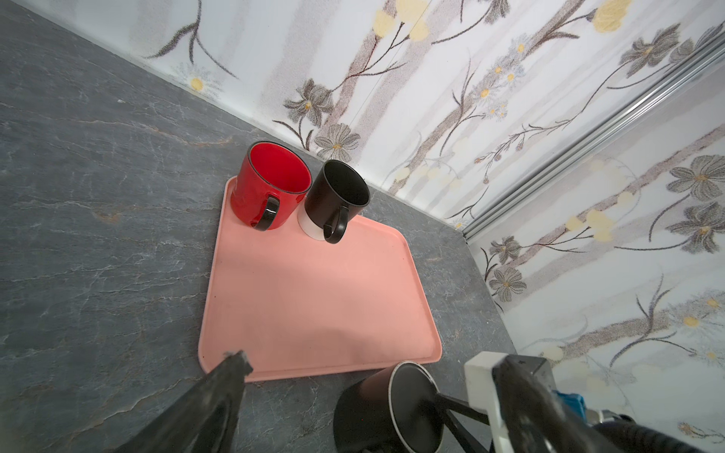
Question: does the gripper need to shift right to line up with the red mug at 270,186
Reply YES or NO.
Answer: NO.

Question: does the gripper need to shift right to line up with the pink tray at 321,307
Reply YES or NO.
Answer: NO.

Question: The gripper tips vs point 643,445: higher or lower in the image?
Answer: Higher.

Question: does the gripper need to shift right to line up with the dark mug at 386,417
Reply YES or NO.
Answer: YES.

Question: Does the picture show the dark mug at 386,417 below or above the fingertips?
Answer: Below.

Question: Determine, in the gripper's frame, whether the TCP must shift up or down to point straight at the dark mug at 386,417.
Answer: Down.

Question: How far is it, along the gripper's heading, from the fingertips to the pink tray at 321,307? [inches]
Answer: Roughly 8.2 inches.

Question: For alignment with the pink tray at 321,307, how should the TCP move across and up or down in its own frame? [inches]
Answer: Left: 2.6 inches and down: 6.7 inches.

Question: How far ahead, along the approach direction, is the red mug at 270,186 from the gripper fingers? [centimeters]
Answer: Roughly 23.0 centimeters.

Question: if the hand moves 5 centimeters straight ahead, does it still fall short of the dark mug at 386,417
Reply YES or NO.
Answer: YES.

